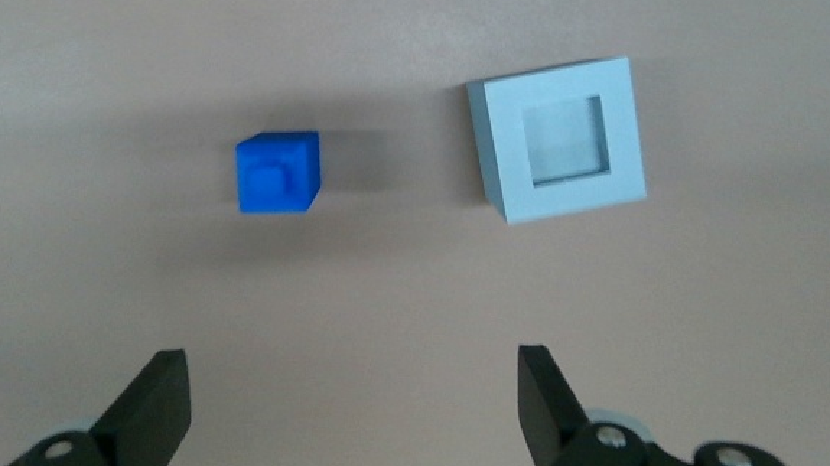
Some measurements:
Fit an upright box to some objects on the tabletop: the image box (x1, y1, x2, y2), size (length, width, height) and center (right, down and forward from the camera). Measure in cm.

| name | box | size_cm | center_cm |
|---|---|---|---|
| blue cube | [235, 131, 322, 214] | [4.6, 4.6, 8.1] | [-8.7, -4.4, 37.2] |

